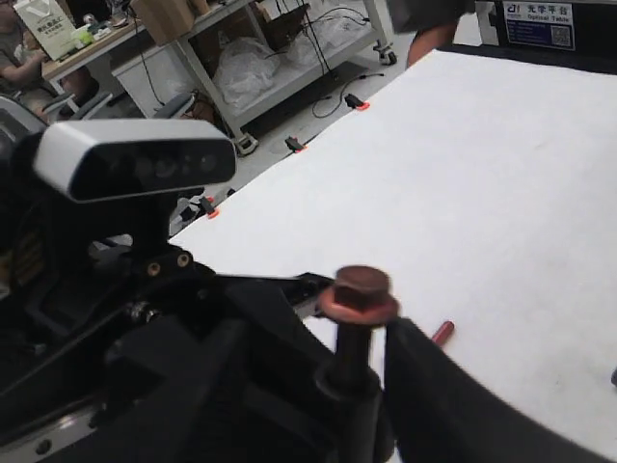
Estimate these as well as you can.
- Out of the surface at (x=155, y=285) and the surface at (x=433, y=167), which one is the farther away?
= surface at (x=433, y=167)
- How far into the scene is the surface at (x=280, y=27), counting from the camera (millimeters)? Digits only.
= 2603
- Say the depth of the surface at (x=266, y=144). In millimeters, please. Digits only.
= 2316
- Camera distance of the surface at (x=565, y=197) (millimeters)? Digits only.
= 454
